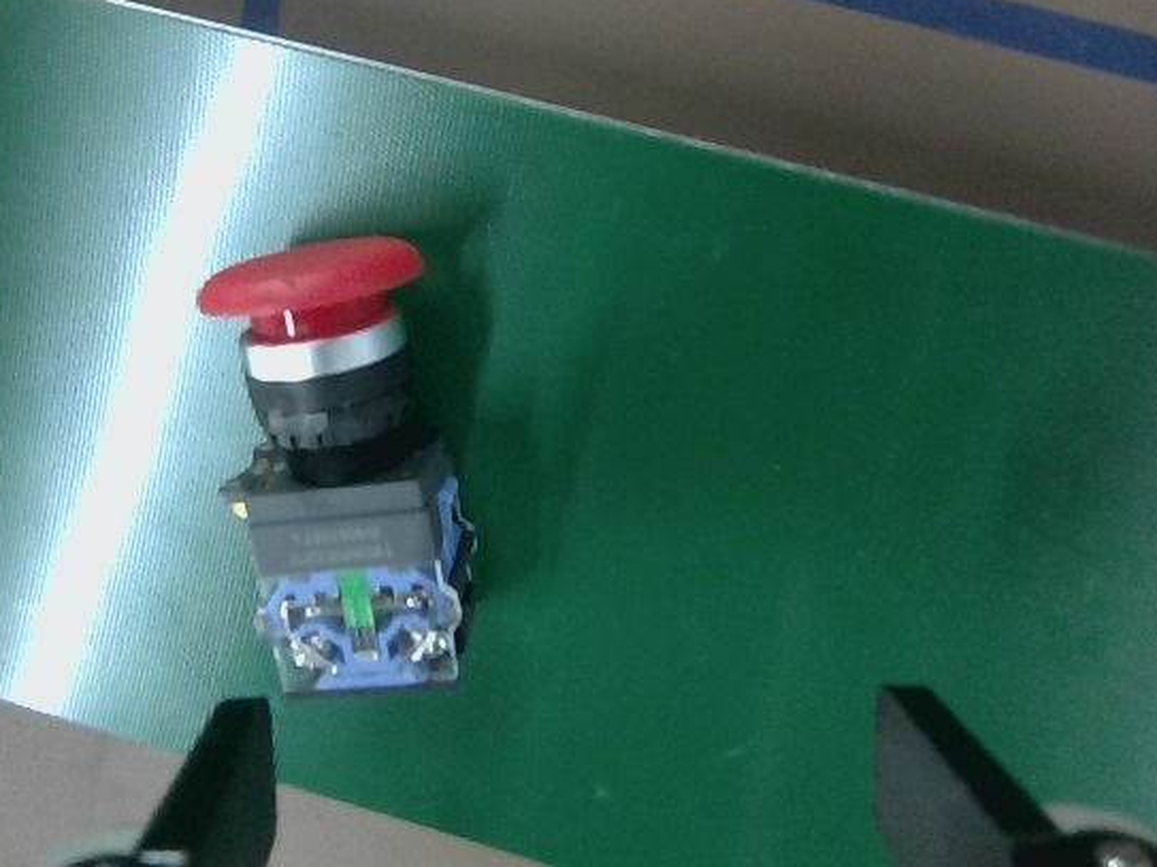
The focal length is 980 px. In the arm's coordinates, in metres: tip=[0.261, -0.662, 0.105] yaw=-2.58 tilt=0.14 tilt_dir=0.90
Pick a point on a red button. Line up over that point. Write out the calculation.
Red button: pixel (322, 290)
Going straight down, the gripper lands at: (580, 630)
Error right in the picture: about -0.039 m
Error up in the picture: about 0.069 m
Picture right, in the arm's axes = (cos(yaw), sin(yaw)) = (cos(-2.58), sin(-2.58)) = (-0.846, -0.533)
Picture up, in the arm's axes = (-sin(yaw), cos(yaw)) = (0.533, -0.846)
Move = error right * picture right + error up * picture up = -0.039 * (-0.846, -0.533) + 0.069 * (0.533, -0.846) = (0.070, -0.038) m
New position = tip + move = (0.261, -0.662) + (0.070, -0.038) = (0.331, -0.700) m
Distance to move = sqrt(0.070^2 + (-0.038)^2) = 0.080 m
Lined up to begin with (within 0.02 m)? 0.080 >= 0.02, so no
